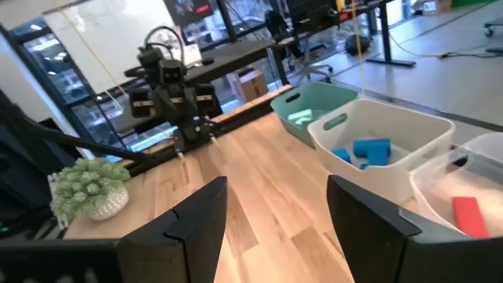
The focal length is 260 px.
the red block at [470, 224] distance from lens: 28.7 centimetres
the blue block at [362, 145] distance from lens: 45.6 centimetres
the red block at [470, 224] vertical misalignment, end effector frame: 13.3 centimetres down
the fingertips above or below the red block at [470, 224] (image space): Above
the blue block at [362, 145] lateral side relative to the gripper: Right
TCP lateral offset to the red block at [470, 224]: 23.2 centimetres right
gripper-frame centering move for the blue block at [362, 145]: 17.8 centimetres right, 11.0 centimetres down
